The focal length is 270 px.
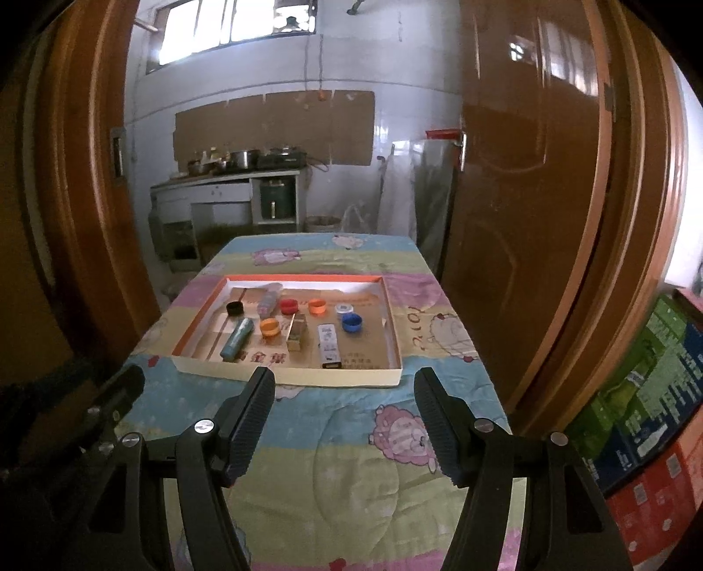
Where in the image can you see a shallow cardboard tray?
(308, 377)

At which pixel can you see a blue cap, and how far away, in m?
[352, 323], 0.411 m

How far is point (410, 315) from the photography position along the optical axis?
0.44 meters

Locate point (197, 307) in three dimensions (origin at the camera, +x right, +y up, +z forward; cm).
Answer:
(-27.0, -1.2, 44.2)

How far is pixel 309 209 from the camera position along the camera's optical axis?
215.3 cm

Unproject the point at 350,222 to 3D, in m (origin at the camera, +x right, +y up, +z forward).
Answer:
(0.021, 0.437, 1.477)

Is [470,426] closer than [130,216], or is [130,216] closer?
[470,426]

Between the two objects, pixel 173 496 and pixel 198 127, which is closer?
pixel 173 496

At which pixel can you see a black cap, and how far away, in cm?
[234, 308], 43.2 cm

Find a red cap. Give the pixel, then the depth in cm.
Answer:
(289, 306), 42.9 cm

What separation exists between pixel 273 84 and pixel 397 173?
4.498 ft

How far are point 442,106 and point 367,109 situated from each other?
2.084ft

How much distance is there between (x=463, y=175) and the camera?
990 millimetres

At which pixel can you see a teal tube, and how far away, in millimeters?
[237, 337], 362 millimeters

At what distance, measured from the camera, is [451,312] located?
1.495 ft

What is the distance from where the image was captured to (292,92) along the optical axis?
5.482 ft

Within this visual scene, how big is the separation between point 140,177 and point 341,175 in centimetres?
203.0

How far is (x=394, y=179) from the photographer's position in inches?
56.16

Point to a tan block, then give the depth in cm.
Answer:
(297, 335), 36.6 cm

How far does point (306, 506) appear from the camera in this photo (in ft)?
0.63

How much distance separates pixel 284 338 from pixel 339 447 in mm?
184

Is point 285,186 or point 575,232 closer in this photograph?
point 575,232

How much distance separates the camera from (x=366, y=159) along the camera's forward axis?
6.529 ft
